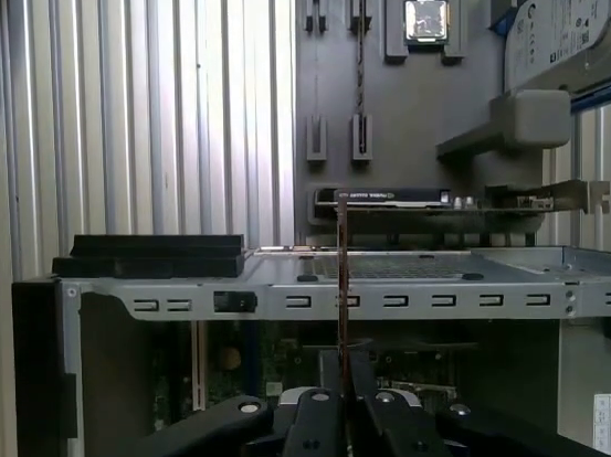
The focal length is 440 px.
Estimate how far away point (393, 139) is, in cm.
35.7
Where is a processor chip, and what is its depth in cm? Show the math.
Location: (425, 14)
Edge pixels: (404, 21), (448, 21)
Apparent size = 448 − 404 = 44 px
Real size ≈ 3.4 cm
Distance from the camera = focal length × real size ÷ apparent size = 440 × 3.4 ÷ 44 = 34.0 cm
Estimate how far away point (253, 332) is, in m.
0.354
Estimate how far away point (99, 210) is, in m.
0.362
